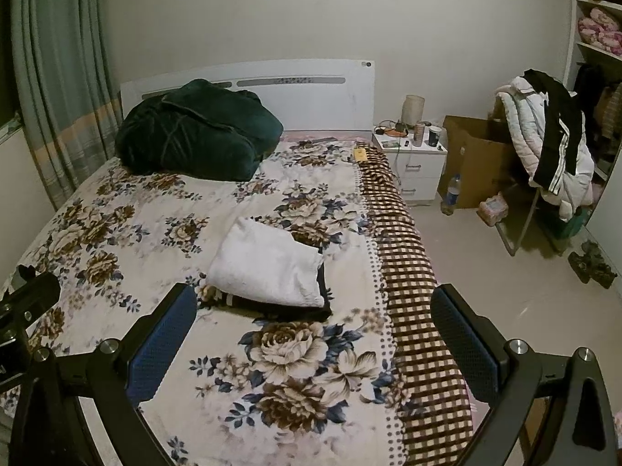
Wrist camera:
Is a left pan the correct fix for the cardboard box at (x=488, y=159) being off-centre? no
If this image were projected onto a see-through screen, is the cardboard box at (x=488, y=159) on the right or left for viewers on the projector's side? right
